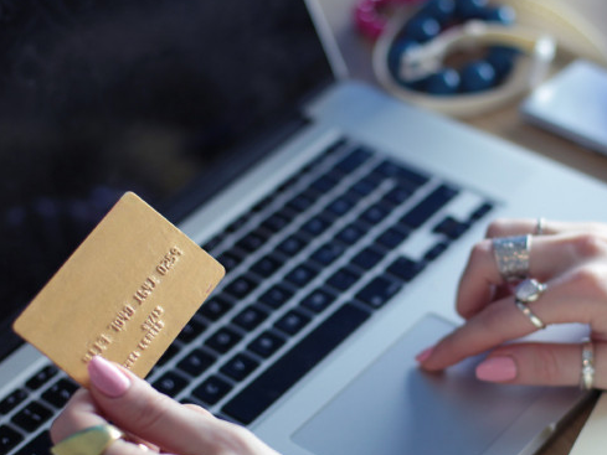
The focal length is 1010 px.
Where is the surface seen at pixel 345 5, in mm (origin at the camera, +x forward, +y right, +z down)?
(1197, 51, -259)

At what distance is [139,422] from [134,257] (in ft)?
0.32

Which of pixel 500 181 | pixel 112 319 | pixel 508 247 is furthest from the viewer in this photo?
pixel 500 181

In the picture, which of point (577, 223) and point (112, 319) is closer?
point (112, 319)

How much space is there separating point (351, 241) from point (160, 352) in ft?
0.95

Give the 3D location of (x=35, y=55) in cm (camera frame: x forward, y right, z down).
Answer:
(84, -21, -14)

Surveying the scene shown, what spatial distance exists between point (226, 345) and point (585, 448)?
30cm

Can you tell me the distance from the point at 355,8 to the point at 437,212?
1.21 feet

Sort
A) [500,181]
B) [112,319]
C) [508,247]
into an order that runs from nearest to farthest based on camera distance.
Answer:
1. [112,319]
2. [508,247]
3. [500,181]

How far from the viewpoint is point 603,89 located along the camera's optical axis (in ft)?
3.33

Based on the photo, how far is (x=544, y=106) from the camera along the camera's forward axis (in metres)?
1.01

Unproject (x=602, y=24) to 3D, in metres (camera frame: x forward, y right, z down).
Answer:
(1.10, 0.33, -0.23)

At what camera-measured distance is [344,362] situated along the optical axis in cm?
80

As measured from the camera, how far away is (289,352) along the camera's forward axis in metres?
0.81

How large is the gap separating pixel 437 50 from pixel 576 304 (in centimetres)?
43

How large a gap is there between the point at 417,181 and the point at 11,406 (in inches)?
15.5

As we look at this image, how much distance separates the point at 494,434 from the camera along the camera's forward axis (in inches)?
28.7

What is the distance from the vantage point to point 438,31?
1.11 meters

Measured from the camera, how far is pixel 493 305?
2.49ft

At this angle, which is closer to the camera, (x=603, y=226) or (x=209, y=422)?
(x=209, y=422)

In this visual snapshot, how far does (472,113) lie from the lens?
41.1 inches

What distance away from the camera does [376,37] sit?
45.2 inches
